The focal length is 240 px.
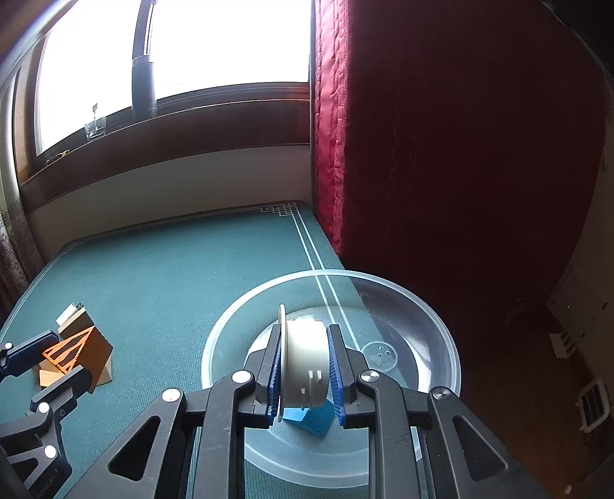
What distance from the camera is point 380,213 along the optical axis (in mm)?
332

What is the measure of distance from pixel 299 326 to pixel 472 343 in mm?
876

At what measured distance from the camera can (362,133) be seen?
0.267 metres

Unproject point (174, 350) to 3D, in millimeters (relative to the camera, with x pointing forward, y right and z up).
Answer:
(216, -146, -87)

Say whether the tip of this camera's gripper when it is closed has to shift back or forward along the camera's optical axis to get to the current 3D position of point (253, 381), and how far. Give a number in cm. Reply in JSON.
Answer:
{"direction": "back", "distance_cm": 5.4}

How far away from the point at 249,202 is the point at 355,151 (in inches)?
13.64

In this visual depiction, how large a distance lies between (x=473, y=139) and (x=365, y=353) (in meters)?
0.362

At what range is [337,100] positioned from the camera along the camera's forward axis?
0.272 m

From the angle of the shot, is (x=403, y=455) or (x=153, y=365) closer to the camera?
(x=403, y=455)

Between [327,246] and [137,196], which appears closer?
[327,246]

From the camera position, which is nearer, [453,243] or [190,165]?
[453,243]

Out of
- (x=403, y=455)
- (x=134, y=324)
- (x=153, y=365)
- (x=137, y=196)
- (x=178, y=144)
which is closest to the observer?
(x=403, y=455)

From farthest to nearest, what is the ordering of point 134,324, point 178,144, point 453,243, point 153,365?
point 178,144
point 453,243
point 134,324
point 153,365

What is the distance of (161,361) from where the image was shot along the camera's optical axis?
0.662 ft

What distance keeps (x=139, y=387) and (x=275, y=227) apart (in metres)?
0.367

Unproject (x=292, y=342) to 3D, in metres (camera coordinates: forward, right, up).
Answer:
(0.100, -0.007, -0.032)

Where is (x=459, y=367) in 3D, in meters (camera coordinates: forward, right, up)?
(0.162, 0.131, -0.085)

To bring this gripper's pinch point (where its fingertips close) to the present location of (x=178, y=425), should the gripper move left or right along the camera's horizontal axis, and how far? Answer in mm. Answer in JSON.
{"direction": "left", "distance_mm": 42}

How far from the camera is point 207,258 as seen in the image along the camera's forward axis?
0.367 meters

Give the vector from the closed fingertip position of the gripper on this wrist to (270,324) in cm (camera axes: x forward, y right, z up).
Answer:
(12.4, -4.3, -2.4)

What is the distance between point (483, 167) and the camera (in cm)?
29.8

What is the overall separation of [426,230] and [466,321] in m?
0.411

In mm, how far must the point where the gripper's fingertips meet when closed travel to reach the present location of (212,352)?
105

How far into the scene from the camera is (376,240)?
356 millimetres

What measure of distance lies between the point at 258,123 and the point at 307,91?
188mm

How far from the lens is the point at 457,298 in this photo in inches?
19.21

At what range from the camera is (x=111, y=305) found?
10.32 inches
